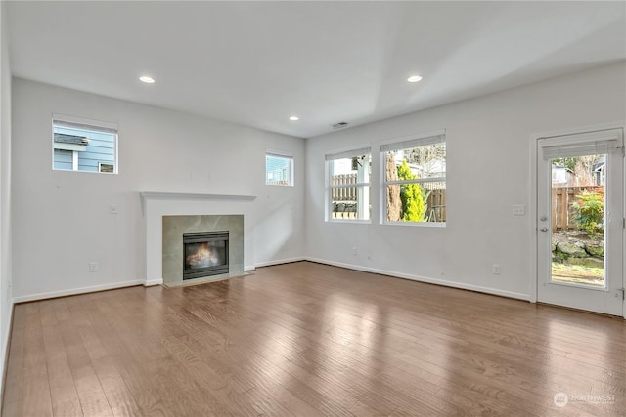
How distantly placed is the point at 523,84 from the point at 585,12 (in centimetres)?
153

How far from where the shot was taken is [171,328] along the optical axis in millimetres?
3025

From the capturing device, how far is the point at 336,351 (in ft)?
8.35

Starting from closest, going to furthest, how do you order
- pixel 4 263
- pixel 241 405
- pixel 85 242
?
pixel 241 405, pixel 4 263, pixel 85 242

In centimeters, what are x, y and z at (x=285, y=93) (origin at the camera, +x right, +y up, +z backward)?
(-38, 156, -427)

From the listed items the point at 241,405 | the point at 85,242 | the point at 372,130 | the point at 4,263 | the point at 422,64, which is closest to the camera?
the point at 241,405

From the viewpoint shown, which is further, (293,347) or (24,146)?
(24,146)

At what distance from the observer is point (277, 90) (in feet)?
13.7

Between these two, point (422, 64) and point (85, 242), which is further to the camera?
point (85, 242)

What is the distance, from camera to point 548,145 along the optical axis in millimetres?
3797

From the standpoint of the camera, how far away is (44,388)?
203 cm

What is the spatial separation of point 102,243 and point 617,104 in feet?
21.3

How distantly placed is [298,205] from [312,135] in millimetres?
1545

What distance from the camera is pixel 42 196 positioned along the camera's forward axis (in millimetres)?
3945

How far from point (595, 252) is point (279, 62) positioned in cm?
409

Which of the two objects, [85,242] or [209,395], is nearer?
[209,395]

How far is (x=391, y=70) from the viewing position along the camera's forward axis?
11.7 feet

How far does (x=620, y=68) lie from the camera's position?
3.35 meters

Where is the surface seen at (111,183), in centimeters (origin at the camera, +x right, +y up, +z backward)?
(-286, 36, -448)

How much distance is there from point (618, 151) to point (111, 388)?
509cm

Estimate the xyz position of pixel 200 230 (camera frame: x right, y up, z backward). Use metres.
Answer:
(-1.88, -0.37, -5.24)

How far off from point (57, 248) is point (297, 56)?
3840mm

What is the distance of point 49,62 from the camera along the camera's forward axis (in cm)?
337
